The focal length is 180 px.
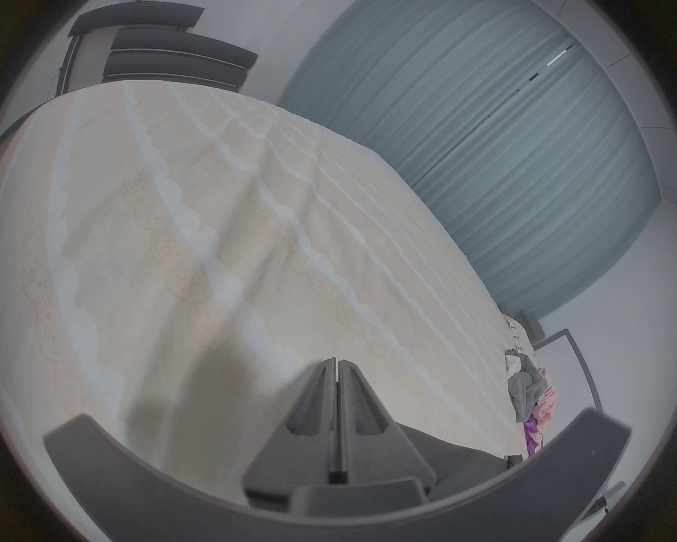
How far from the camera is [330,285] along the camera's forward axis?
142 millimetres

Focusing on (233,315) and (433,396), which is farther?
(433,396)

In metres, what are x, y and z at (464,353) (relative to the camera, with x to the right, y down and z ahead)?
(0.203, 0.133, 0.242)

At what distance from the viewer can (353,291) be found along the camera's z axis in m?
0.155

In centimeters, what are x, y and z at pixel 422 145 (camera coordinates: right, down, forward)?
(64.6, -95.7, 114.7)

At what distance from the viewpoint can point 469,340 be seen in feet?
0.933

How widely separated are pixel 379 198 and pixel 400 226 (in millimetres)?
76

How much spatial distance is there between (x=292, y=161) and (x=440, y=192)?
54.91 inches

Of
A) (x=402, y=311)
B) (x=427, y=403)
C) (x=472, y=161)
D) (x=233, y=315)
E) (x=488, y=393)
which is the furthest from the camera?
(x=472, y=161)

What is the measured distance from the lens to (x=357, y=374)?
7.8 centimetres

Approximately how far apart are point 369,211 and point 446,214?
1.315m

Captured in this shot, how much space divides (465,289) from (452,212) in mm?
1060

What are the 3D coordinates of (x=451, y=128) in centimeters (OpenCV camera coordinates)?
(83.7, -105.6, 100.1)

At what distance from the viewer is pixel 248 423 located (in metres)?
0.062

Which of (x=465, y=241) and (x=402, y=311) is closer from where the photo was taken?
(x=402, y=311)

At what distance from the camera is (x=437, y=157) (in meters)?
1.142

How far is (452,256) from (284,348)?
27.91 inches

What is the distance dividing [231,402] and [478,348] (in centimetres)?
42.7

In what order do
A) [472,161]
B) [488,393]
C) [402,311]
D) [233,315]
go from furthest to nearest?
[472,161]
[488,393]
[402,311]
[233,315]

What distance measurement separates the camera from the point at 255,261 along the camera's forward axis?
0.354 feet

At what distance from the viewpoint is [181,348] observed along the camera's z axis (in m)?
0.060

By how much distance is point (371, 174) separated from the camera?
487mm
